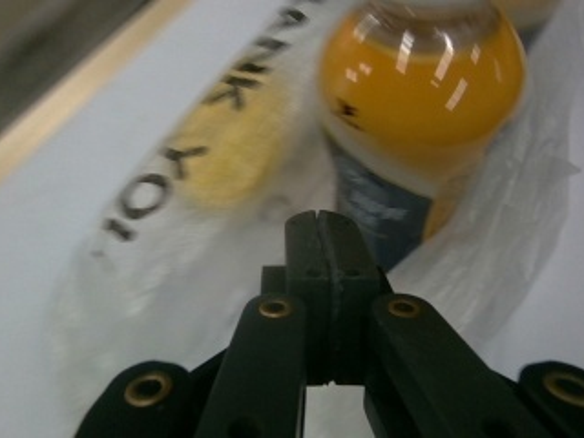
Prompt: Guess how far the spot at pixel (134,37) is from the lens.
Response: The spot at pixel (134,37) sits about 389mm away.

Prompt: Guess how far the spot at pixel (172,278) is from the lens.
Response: The spot at pixel (172,278) sits about 229mm away.

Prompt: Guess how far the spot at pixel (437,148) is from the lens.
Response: The spot at pixel (437,148) sits about 114mm away.

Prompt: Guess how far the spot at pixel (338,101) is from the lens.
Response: The spot at pixel (338,101) sits about 115mm away.

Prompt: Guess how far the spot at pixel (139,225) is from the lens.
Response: The spot at pixel (139,225) sits about 249mm away.

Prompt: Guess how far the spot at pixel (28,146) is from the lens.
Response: The spot at pixel (28,146) sits about 321mm away.

